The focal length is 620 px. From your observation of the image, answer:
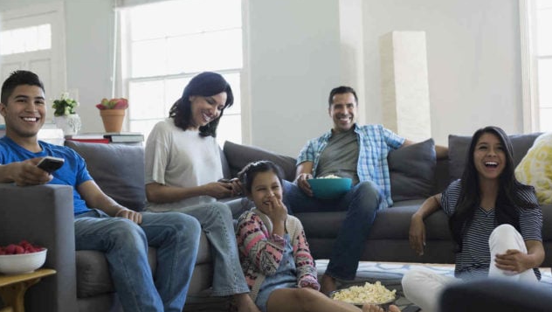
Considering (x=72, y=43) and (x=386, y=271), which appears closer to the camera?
(x=386, y=271)

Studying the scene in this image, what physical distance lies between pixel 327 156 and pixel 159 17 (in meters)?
2.94

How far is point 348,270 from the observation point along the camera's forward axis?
2.79 metres

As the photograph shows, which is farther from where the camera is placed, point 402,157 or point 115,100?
point 115,100

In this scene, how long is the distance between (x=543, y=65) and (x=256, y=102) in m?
2.29

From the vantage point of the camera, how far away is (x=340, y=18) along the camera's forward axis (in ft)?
15.8

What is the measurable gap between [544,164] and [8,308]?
2293 millimetres

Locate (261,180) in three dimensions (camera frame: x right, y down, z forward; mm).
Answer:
(-59, 100, 2524)

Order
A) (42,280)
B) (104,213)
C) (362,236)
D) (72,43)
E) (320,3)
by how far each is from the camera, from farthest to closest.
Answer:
(72,43) → (320,3) → (362,236) → (104,213) → (42,280)

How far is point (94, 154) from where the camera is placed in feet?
9.02

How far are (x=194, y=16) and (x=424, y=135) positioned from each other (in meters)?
2.37

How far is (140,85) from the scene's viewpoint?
588cm

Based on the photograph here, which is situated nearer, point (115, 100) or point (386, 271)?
point (386, 271)

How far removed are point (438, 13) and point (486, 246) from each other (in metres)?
3.01

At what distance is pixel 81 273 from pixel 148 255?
28cm

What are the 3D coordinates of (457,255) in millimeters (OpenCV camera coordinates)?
(720, 396, 2436)

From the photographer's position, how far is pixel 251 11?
5.19 meters

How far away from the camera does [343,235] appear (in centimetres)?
286

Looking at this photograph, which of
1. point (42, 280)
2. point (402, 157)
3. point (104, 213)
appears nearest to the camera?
point (42, 280)

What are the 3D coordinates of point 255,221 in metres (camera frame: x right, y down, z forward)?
(-0.08, 0.26, 2.48)

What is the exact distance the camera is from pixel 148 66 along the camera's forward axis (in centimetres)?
586

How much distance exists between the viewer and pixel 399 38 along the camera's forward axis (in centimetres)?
464

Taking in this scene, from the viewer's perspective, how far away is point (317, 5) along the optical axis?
16.0 ft
